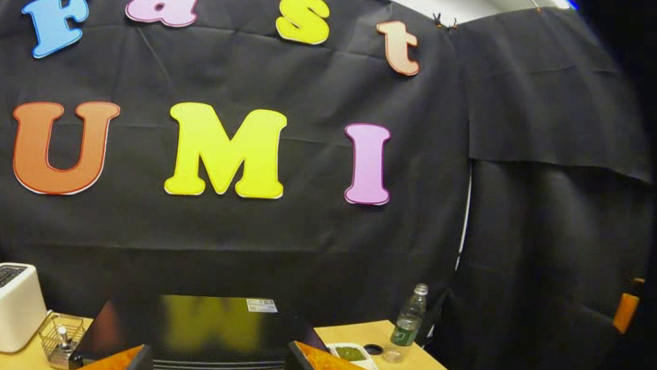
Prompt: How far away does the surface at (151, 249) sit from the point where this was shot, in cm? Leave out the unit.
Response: 61.4

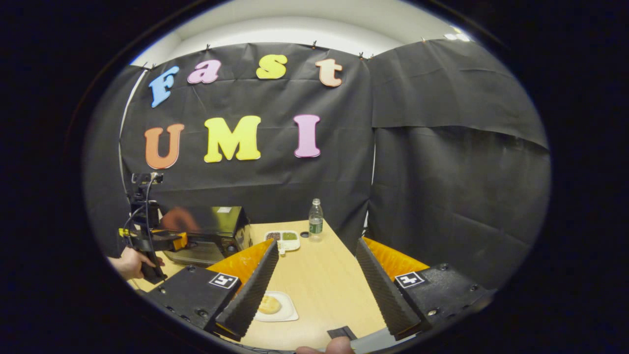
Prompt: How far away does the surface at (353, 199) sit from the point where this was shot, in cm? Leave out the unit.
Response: 107.4

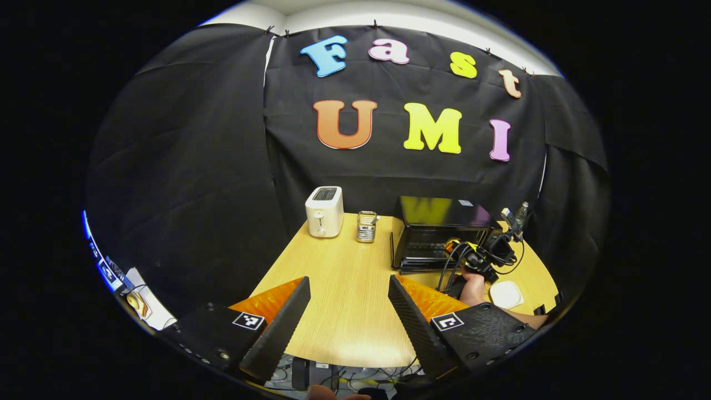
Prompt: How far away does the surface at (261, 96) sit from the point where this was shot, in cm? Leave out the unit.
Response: 60.8

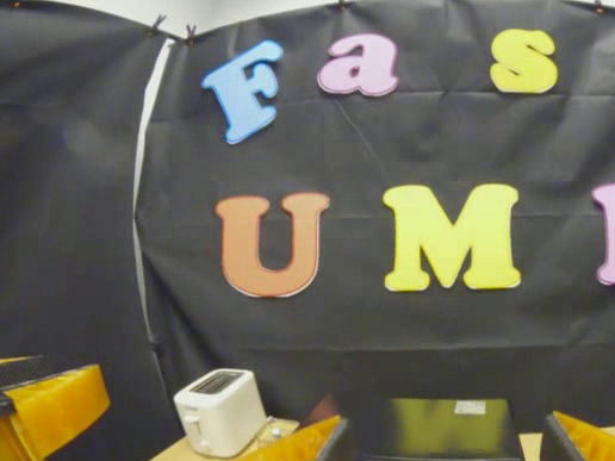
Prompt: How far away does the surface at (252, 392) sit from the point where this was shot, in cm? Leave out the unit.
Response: 84.2

